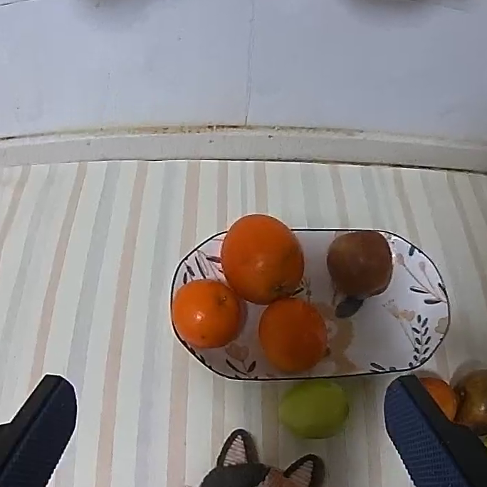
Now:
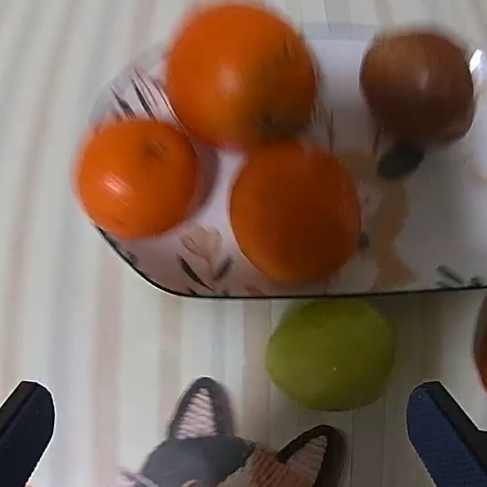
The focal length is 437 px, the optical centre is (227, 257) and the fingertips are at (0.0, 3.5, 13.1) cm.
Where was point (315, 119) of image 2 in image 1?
[302, 285]
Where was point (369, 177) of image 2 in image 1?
[331, 316]
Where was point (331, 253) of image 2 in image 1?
[312, 357]
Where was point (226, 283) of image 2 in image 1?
[254, 373]
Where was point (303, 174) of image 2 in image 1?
[299, 315]
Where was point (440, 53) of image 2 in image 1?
[373, 244]
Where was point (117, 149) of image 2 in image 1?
[203, 298]
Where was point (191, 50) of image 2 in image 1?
[239, 247]
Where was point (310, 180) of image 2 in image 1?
[302, 318]
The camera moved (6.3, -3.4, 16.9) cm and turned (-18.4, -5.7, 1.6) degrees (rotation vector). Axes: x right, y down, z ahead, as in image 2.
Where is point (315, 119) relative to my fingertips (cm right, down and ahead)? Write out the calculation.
In image 1: (302, 285)
Lens distortion: too large to triangulate
Depth by eye: about 23.9 cm
Right of the camera: about 5.1 cm
Down from the camera: about -7.9 cm
From the fingertips = (right, down, depth) - fingertips = (5.1, -7.9, 23.9) - (0.0, 3.5, 13.1) = (5.1, -11.4, 10.8) cm
Would the fingertips close on that exact spot? no
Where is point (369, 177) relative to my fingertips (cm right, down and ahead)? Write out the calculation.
In image 1: (331, 316)
Lens distortion: too large to triangulate
Depth by eye: about 22.9 cm
Right of the camera: about 7.9 cm
Down from the camera: about -4.4 cm
From the fingertips = (right, down, depth) - fingertips = (7.9, -4.4, 22.9) - (0.0, 3.5, 13.1) = (7.9, -7.9, 9.8) cm
Would the fingertips close on that exact spot? no
